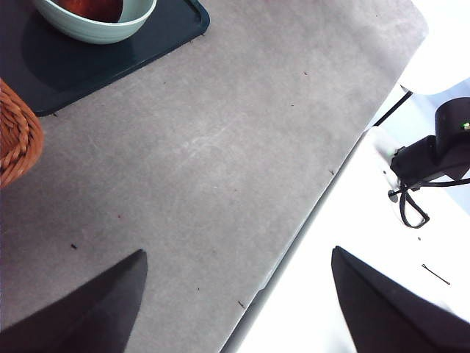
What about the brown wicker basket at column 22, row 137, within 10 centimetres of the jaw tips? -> No.
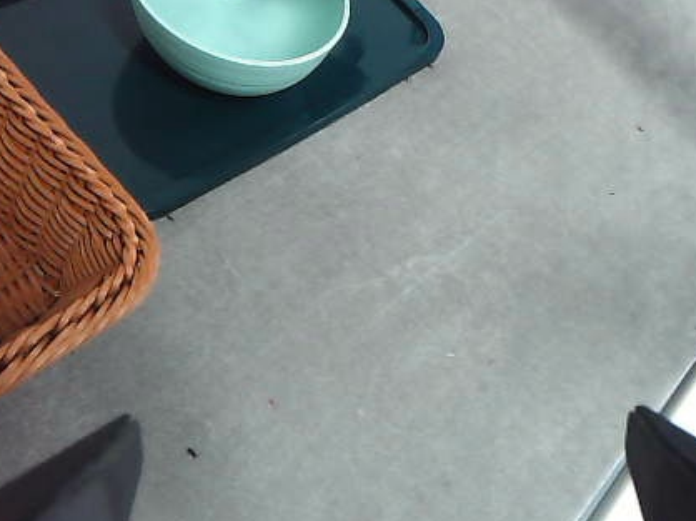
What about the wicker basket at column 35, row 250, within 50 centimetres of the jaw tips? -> Yes.
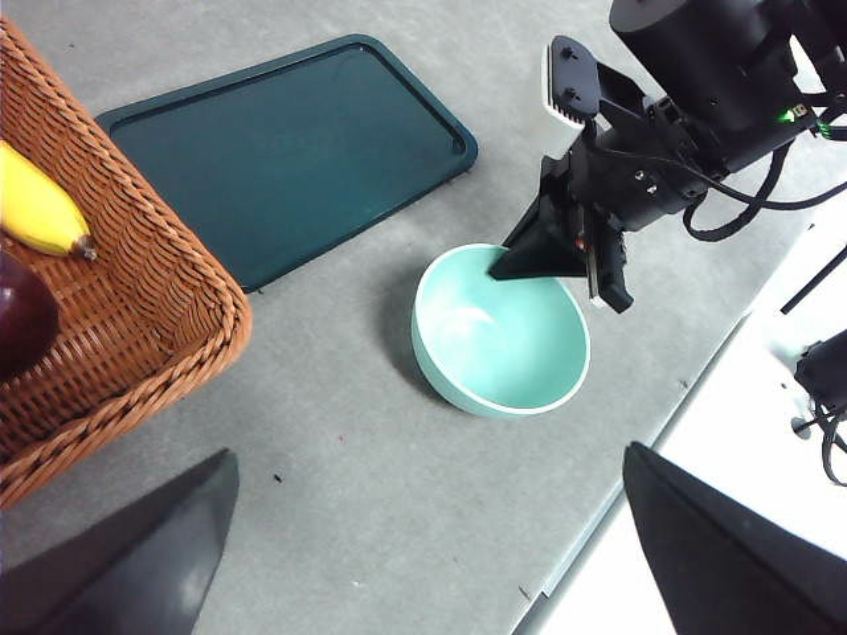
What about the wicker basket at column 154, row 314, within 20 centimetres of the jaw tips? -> No.
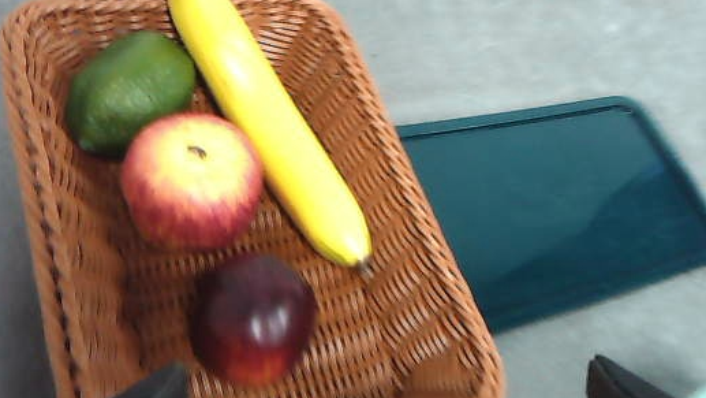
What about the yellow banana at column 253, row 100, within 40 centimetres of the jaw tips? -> Yes.
